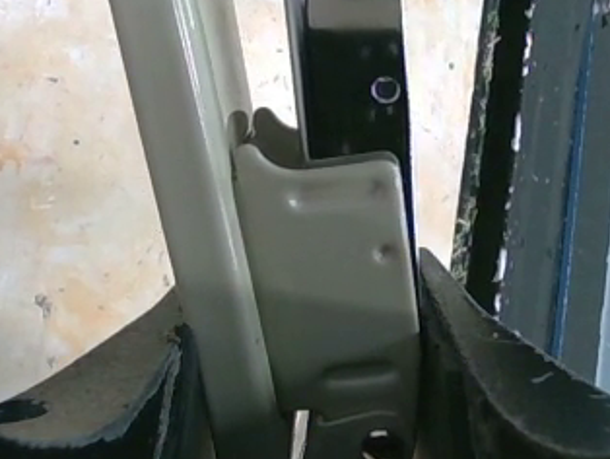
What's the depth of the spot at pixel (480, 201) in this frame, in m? 0.35
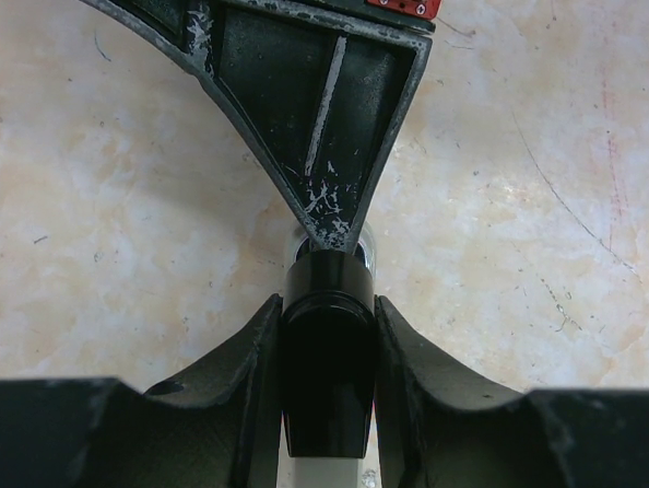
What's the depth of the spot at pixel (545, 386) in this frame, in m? 0.21
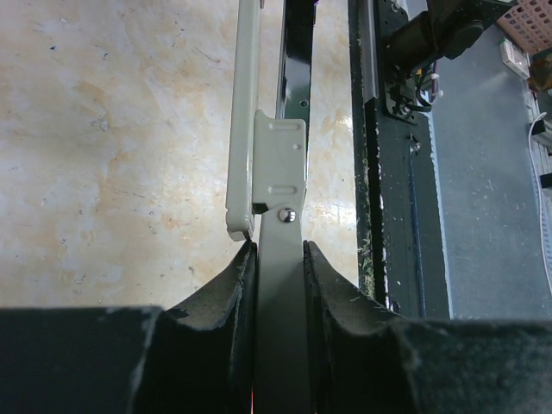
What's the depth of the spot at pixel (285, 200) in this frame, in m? 0.13
